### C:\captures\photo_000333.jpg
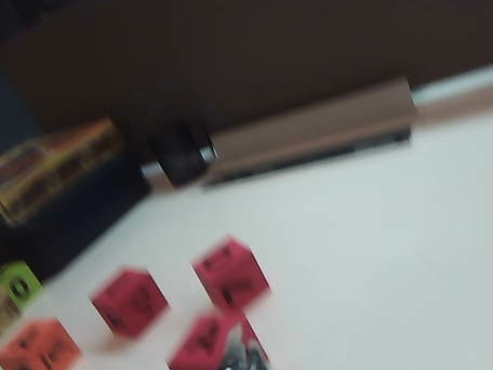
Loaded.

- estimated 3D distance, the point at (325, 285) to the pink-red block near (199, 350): 144 mm
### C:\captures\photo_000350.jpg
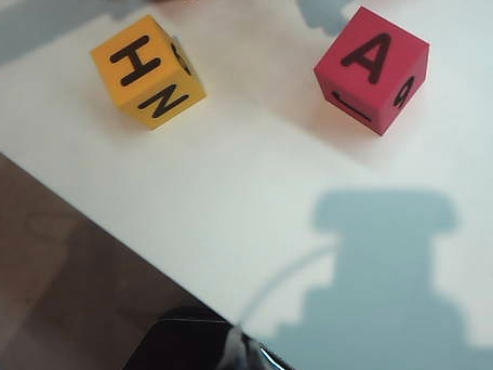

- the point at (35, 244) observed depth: 1306 mm
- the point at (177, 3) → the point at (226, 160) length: 142 mm
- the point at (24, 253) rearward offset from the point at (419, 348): 1014 mm
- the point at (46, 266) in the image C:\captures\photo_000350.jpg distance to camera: 1285 mm
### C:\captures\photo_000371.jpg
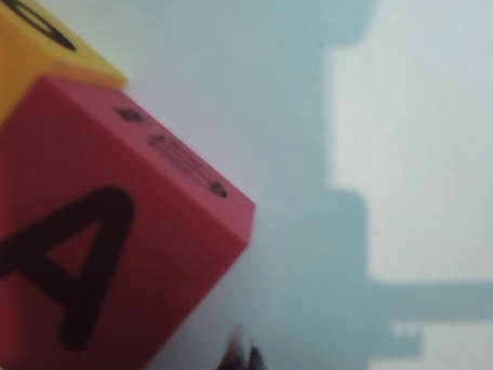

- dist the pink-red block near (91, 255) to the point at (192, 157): 46 mm
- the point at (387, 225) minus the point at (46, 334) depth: 46 mm
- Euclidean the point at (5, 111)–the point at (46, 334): 43 mm
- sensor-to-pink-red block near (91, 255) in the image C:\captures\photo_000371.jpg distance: 99 mm
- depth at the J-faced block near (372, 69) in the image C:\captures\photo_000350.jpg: 287 mm
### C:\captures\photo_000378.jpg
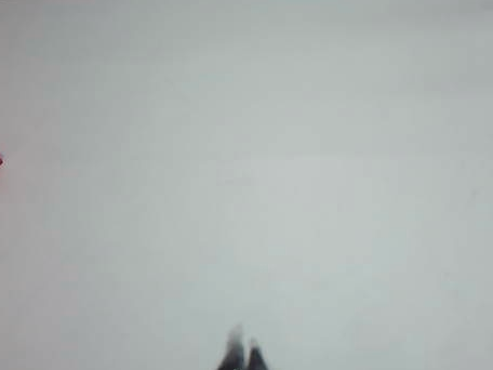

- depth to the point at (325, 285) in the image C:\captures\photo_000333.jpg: 481 mm
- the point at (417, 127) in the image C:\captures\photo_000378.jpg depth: 327 mm
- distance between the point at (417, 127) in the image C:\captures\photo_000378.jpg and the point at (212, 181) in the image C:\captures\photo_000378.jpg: 143 mm
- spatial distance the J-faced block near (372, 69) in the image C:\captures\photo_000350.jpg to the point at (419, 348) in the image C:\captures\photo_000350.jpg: 171 mm
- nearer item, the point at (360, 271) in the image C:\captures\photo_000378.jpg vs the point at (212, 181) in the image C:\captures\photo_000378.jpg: the point at (360, 271) in the image C:\captures\photo_000378.jpg
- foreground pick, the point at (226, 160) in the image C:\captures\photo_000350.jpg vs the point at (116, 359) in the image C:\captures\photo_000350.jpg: the point at (226, 160) in the image C:\captures\photo_000350.jpg
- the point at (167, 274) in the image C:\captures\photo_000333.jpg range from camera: 652 mm
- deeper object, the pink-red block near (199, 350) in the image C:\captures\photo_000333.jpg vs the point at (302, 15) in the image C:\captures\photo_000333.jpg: the point at (302, 15) in the image C:\captures\photo_000333.jpg
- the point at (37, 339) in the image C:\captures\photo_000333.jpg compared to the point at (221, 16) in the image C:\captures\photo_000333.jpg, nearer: the point at (37, 339) in the image C:\captures\photo_000333.jpg
